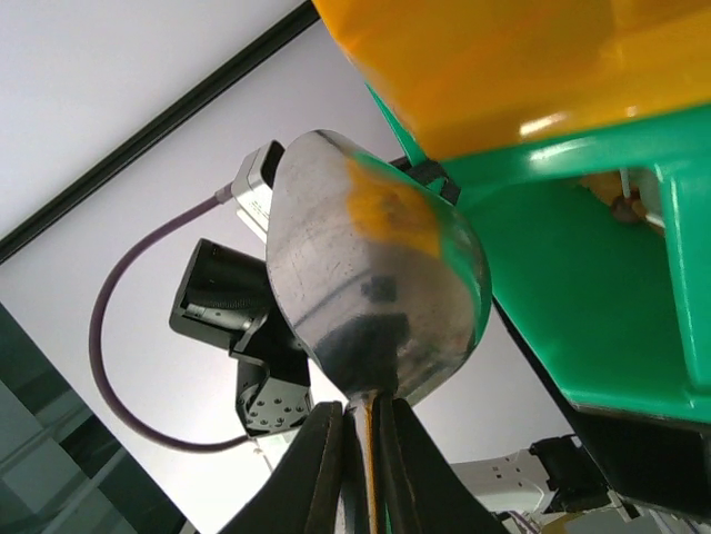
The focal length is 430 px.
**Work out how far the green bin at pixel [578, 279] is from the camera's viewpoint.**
Approximately 19.4 centimetres

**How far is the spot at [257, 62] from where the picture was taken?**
Approximately 75.0 centimetres

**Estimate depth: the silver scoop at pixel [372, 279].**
Approximately 9.2 centimetres

